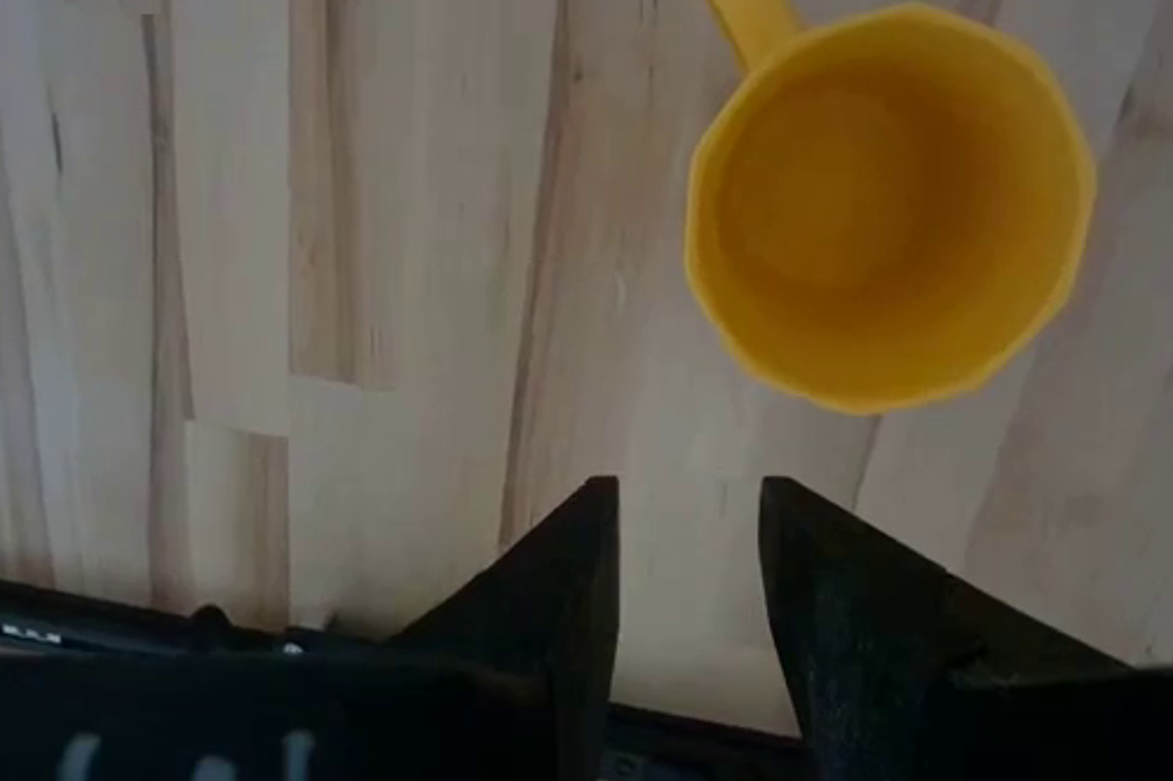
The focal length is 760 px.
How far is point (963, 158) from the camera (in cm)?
21.5
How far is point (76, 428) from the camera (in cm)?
32.2
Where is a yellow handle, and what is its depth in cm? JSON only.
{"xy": [744, 19], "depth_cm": 17.2}
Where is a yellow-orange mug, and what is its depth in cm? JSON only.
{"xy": [894, 172], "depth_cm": 25.0}
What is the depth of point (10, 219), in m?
0.294
